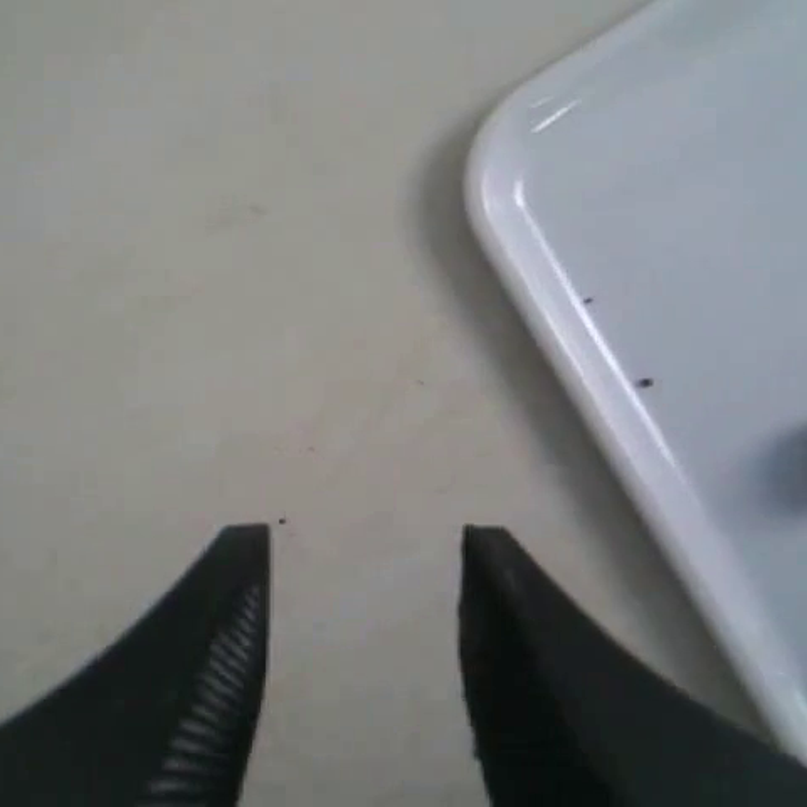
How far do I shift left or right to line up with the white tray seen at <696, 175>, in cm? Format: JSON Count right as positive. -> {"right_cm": 9.9}
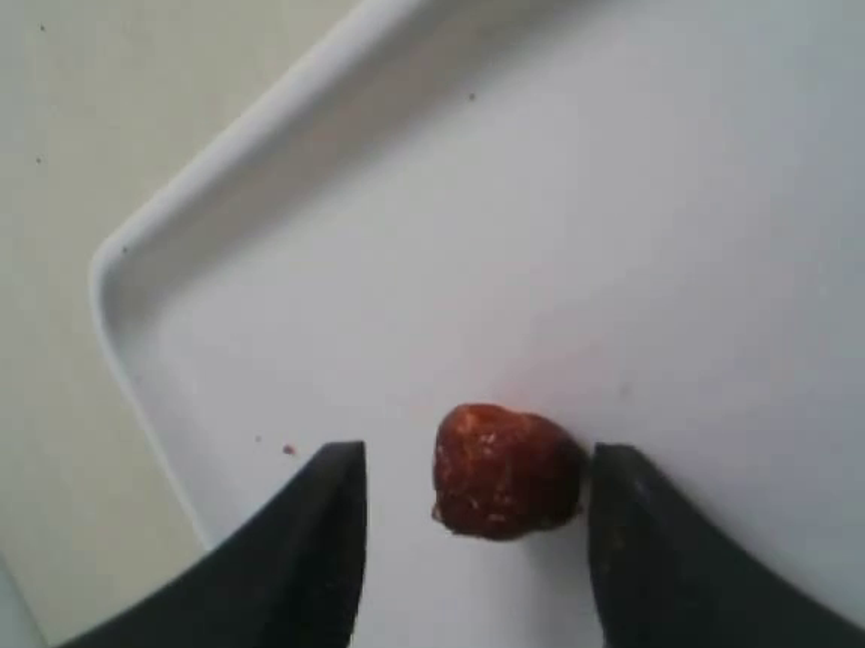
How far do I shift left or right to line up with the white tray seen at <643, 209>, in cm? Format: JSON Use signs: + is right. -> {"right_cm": 2.2}
